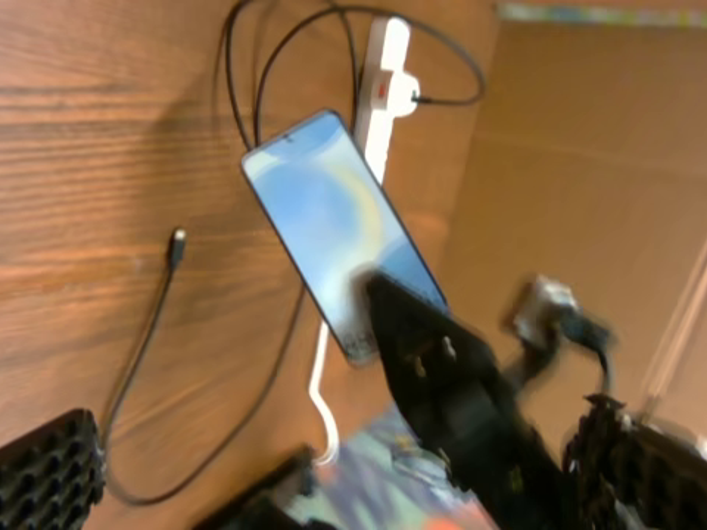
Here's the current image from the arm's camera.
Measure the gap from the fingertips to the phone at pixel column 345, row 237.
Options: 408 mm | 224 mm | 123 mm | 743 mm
224 mm
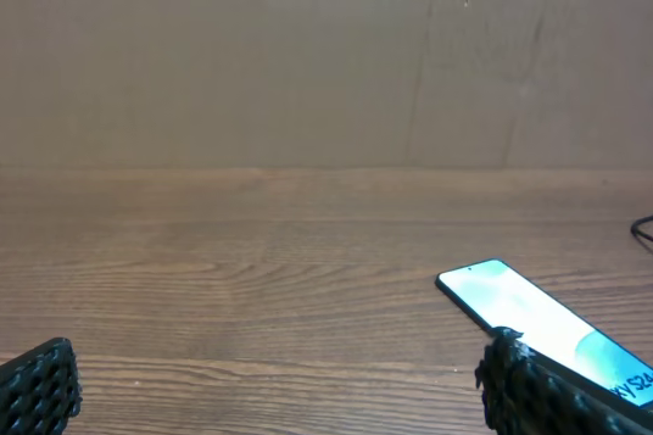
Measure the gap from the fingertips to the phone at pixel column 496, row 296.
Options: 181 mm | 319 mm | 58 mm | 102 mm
319 mm
